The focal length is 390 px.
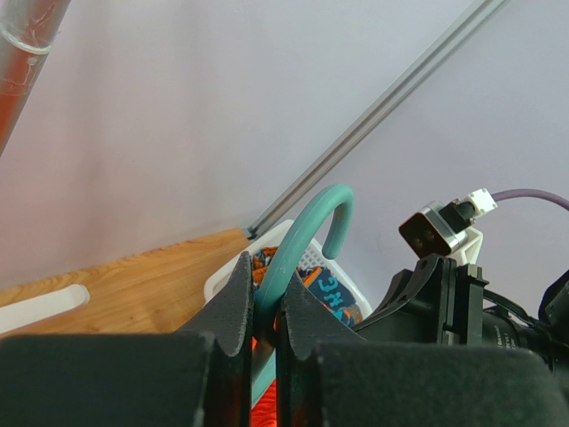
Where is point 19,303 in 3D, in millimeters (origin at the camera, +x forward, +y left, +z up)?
(431, 309, -105)

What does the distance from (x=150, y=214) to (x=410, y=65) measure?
0.509 meters

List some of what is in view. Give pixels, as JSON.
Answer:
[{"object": "teal hanger", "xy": [304, 235]}]

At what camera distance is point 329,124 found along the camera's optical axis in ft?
2.232

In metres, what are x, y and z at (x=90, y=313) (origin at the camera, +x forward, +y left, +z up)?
(0.503, 0.260, -0.134)

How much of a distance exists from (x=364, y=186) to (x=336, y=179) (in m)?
0.060

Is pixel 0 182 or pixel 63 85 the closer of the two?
pixel 63 85

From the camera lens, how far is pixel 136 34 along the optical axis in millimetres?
283

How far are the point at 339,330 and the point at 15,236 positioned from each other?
0.415m

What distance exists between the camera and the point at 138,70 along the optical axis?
1.024 feet

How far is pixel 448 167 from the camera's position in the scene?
0.690 m

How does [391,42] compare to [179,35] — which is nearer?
[179,35]

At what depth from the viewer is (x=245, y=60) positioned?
389mm

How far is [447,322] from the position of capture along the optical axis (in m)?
0.246

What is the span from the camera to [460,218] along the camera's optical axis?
0.302 m

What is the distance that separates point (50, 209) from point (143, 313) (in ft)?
0.760

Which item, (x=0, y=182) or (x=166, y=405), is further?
(x=0, y=182)

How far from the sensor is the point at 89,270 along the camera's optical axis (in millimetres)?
541
